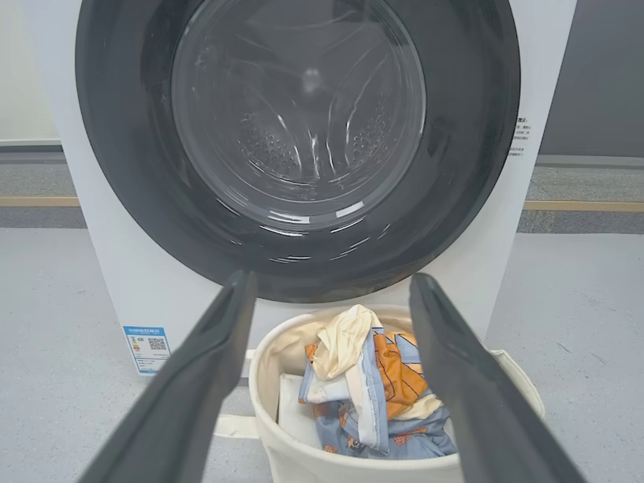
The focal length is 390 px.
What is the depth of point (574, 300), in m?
1.060
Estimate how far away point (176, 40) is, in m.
0.456
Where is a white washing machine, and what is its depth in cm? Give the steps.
Position in the image: (295, 102)
Opposite edges: (70, 169), (531, 169)
Apparent size = 531 - 70 = 461 px
Actual size ≈ 63.2 cm
Distance from the camera = focal length × actual size / apparent size = 390 × 63.2 / 461 = 53.5 cm
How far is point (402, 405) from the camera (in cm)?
50.6
